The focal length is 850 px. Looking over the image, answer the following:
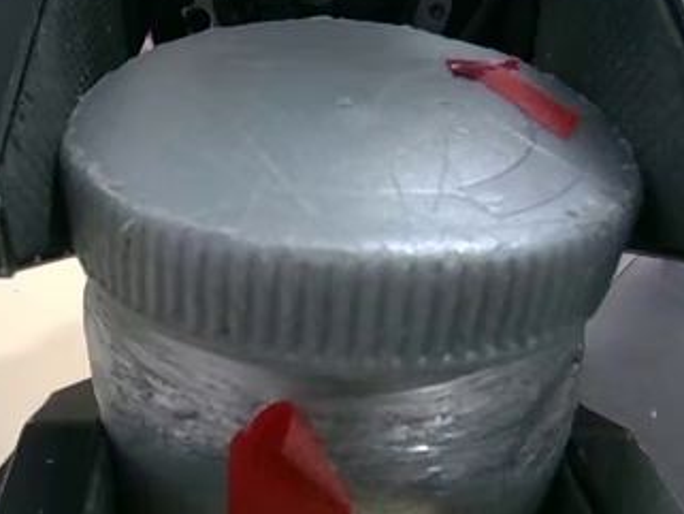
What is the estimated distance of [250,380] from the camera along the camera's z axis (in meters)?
0.060

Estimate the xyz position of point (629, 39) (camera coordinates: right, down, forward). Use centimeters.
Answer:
(2.4, -1.8, 7.7)

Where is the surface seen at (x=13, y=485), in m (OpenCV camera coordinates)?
(-0.027, 0.019, 0.066)

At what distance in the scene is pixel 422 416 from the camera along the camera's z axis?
6.1 cm

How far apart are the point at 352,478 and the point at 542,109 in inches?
1.36

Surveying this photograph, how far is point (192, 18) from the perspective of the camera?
11.7 cm

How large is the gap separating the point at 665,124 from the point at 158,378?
45mm

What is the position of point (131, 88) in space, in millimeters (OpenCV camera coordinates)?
(-18, -15, 74)

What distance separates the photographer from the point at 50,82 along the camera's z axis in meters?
0.071

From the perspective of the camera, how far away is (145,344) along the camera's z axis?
6.3cm

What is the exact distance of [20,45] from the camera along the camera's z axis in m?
0.067

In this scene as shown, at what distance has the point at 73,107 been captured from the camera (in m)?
0.078

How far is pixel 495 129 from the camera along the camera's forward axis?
71 millimetres

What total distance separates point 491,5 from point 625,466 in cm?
6.6

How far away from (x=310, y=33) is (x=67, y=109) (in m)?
0.026

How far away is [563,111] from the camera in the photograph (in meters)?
0.074

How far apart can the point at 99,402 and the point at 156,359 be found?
0.013m
